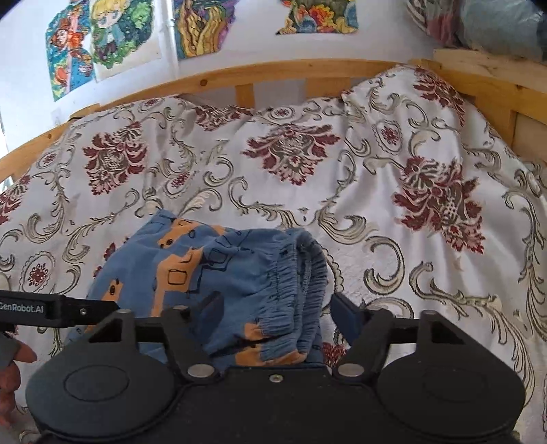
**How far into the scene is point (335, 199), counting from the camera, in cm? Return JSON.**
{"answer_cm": 30.7}

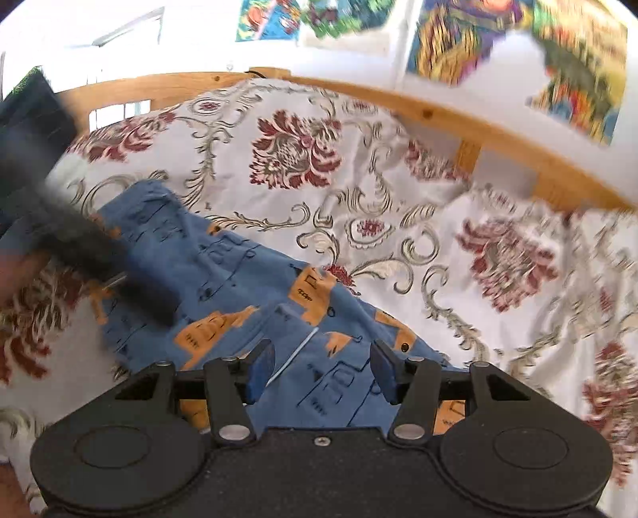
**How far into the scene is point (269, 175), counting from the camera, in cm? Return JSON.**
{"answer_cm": 40.4}

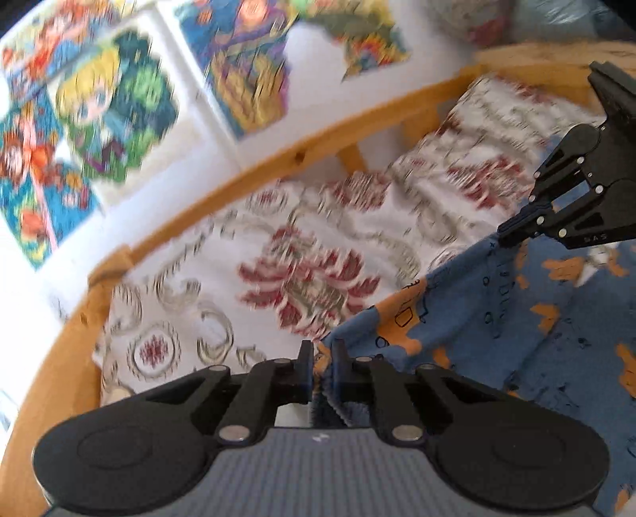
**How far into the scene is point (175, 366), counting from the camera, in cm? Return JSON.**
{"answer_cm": 24.0}

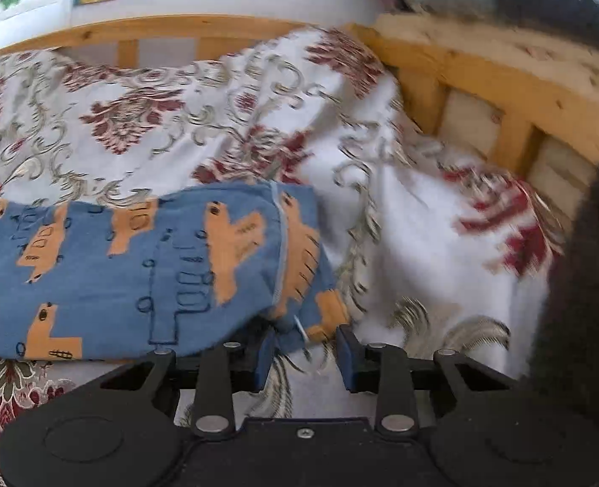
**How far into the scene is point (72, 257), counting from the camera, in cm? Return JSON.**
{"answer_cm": 20.1}

